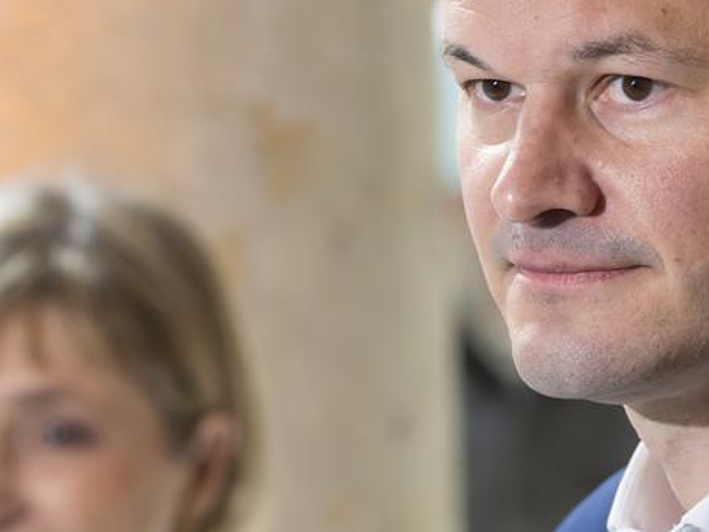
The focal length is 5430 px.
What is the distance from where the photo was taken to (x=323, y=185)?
642cm

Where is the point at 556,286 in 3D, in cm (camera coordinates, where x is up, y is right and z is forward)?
(-1, 11, 304)

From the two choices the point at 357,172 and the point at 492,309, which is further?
the point at 492,309

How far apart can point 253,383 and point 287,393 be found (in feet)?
3.81

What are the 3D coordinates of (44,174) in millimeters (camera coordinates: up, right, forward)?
(105, -355, 6209)

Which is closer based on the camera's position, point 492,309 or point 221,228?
point 221,228

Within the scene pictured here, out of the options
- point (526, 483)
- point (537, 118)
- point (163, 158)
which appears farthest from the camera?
point (526, 483)

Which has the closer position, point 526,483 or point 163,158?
point 163,158

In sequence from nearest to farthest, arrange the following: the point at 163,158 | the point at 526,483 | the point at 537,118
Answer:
1. the point at 537,118
2. the point at 163,158
3. the point at 526,483

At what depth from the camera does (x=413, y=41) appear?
662 cm

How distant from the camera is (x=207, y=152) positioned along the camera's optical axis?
631cm

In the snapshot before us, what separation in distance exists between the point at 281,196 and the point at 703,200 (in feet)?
11.2

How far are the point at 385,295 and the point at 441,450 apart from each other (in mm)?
297

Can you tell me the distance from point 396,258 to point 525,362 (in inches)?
138

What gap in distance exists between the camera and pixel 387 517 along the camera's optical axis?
6.51 m

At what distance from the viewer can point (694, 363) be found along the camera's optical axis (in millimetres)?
3062

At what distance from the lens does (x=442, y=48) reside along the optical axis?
3.17 m

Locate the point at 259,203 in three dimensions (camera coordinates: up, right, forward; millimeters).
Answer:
(73, -111, 6372)

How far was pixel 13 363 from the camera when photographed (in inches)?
192

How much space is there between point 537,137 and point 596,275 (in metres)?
0.08

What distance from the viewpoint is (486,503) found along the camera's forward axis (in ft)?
28.1

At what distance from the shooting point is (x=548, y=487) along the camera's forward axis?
8.56 meters

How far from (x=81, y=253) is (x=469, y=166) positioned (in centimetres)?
182
